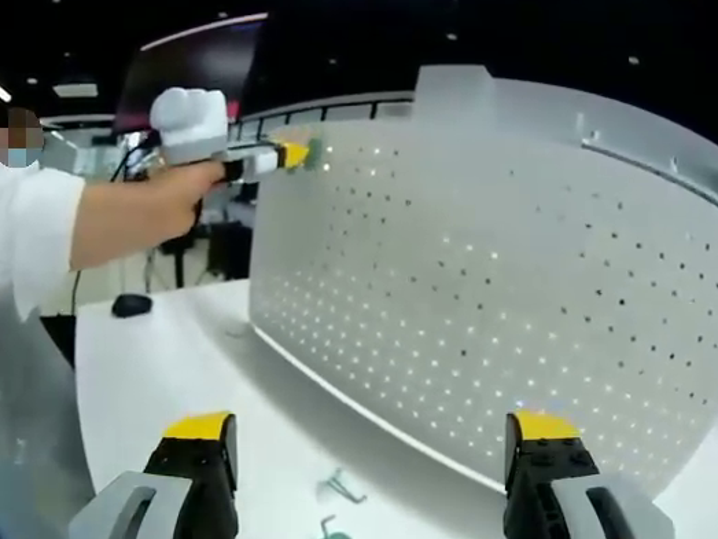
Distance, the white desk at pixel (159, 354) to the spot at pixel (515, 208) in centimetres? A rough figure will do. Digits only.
52

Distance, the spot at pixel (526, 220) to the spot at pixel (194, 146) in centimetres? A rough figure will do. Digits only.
30

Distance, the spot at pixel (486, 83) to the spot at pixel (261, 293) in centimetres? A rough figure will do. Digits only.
291

